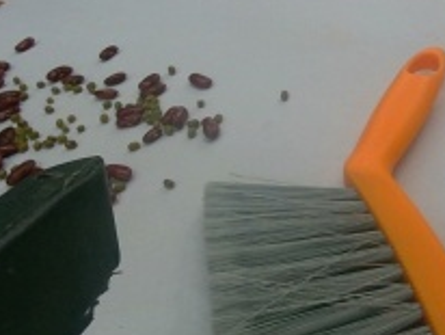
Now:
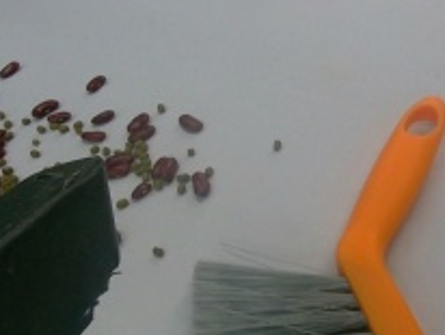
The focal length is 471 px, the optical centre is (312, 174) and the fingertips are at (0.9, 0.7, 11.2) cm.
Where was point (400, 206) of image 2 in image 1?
[406, 132]
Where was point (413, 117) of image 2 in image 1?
[416, 63]
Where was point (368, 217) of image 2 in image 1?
[375, 140]
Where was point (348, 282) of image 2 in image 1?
[358, 191]
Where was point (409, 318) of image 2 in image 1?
[419, 218]
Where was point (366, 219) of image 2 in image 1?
[373, 142]
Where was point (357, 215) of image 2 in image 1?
[365, 140]
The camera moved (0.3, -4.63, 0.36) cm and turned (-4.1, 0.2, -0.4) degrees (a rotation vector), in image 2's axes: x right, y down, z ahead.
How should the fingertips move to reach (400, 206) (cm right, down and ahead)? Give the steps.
In image 1: (406, 132)
Lens distortion: small
Corrected for the turn = (406, 132) rotated by (4.1, -0.2, 0.4) degrees = (406, 98)
Shift in y = 98 - 206 = -108 px
Pixels from centre = 98 - 174 = -76 px
Depth = (focal length * move down - pixels from centre * move ahead) / shift = (471 * (-4.63) - (-76) * 0.36) / (-108) = (-2180.73 - (-27.36)) / (-108) = -2153.37 / (-108) = 19.9 cm
Right of the camera = (x - centre x) * depth / focal length = (400 - 312) * 19.9 / 471 = 3.7 cm
Down from the camera = (y - centre y) * depth / focal length = (206 - 174) * 19.9 / 471 = 1.4 cm
Offset = (right, down, depth) - fingertips = (3.7, 1.4, 19.9) - (0.9, 0.7, 11.2) = (2.8, 0.7, 8.7) cm
Would closing now pinch that exact spot? no
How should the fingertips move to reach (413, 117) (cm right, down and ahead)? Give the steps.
In image 1: (416, 63)
Lens distortion: small
Corrected for the turn = (416, 63) rotated by (4.1, -0.2, 0.4) degrees = (417, 28)
Shift in y = 28 - 117 = -89 px
Pixels from centre = 28 - 174 = -146 px
Depth = (focal length * move down - pixels from centre * move ahead) / shift = (471 * (-4.63) - (-146) * 0.36) / (-89) = (-2180.73 - (-52.56)) / (-89) = -2128.17 / (-89) = 23.9 cm
Right of the camera = (x - centre x) * depth / focal length = (413 - 312) * 23.9 / 471 = 5.1 cm
Down from the camera = (y - centre y) * depth / focal length = (117 - 174) * 23.9 / 471 = -2.9 cm
Offset = (right, down, depth) - fingertips = (5.1, -2.9, 23.9) - (0.9, 0.7, 11.2) = (4.2, -3.6, 12.7) cm
Would closing now pinch that exact spot? no
